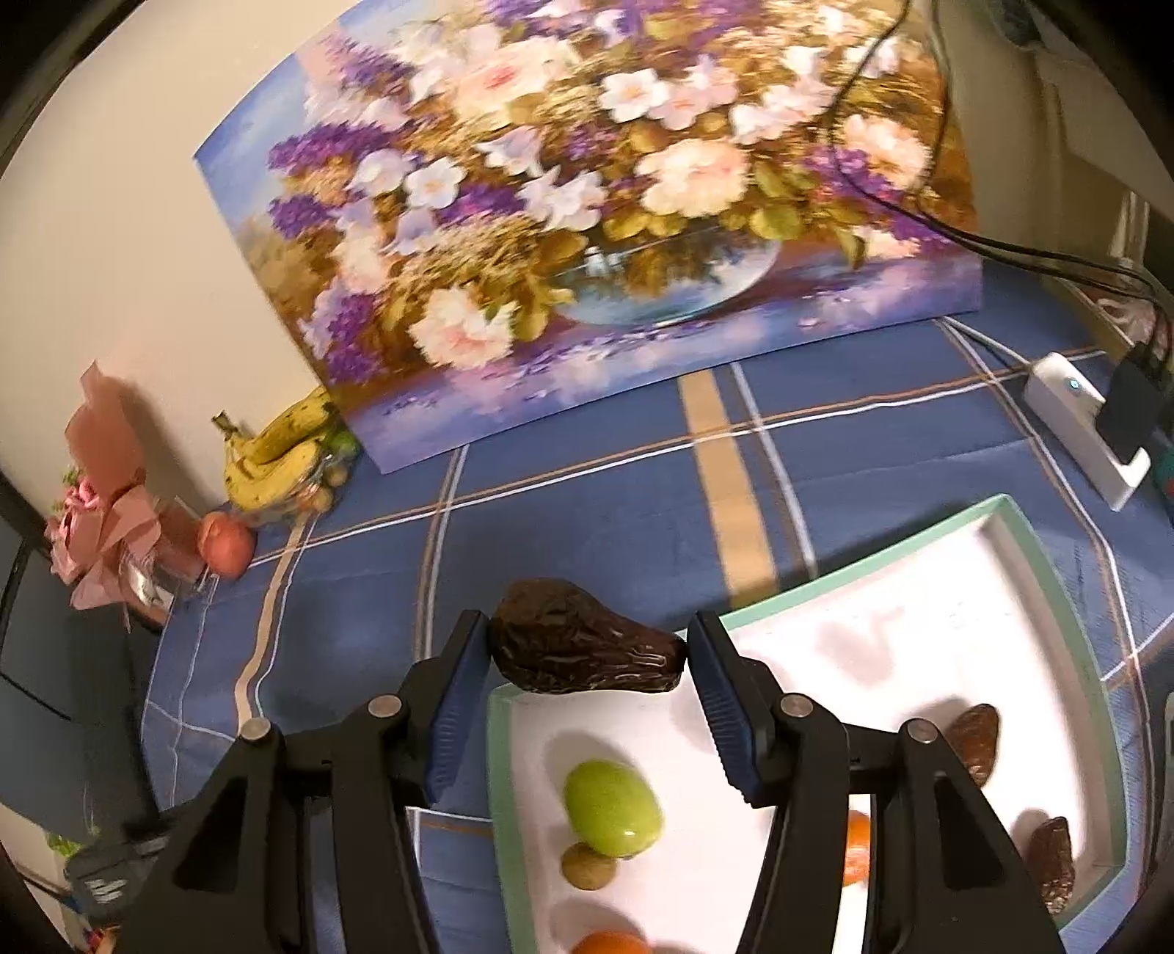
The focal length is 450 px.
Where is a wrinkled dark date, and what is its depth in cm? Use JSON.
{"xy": [552, 637], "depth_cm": 10.8}
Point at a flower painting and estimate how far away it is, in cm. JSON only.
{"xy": [495, 213], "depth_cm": 25.0}
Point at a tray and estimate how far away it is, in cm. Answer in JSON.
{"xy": [955, 617], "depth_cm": 15.7}
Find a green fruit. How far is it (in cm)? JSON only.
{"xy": [613, 809], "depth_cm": 14.7}
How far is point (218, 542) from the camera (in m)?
0.400
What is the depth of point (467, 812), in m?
0.197
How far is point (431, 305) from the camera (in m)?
0.295
